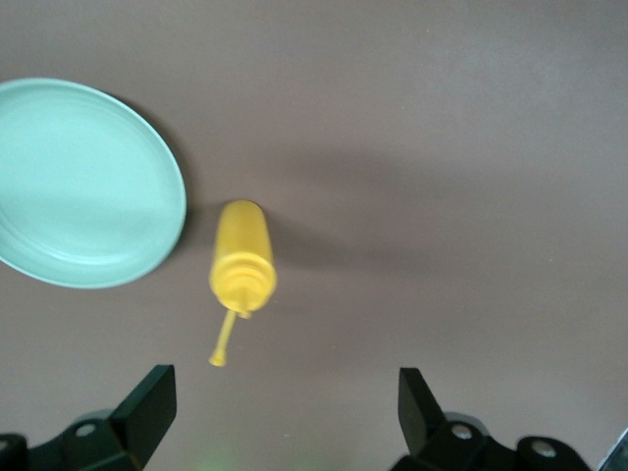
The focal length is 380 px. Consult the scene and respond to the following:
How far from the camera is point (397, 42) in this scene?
0.365 m

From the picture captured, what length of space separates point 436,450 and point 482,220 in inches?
16.26

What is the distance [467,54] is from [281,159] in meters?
0.216

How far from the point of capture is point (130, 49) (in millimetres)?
332

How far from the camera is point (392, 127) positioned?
397 millimetres

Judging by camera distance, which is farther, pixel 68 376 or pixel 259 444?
pixel 259 444

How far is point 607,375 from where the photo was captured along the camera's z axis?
62.8cm

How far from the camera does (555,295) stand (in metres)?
0.536

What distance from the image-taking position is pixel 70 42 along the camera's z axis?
1.059 feet

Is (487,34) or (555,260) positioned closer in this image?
(487,34)

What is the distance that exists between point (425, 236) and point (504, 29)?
9.06 inches

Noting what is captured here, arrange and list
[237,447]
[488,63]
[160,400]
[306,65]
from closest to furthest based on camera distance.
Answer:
[160,400] < [306,65] < [488,63] < [237,447]

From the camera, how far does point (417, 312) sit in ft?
1.658

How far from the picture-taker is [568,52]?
0.396m

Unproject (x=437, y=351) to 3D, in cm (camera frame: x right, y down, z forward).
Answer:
(17.2, 16.4, 54.1)

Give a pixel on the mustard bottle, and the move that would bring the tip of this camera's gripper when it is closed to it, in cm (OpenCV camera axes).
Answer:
(241, 261), offset (-4.3, -4.2, 11.2)

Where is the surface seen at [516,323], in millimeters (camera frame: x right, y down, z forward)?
(289, 125, 545)

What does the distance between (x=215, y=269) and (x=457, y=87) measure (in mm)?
305
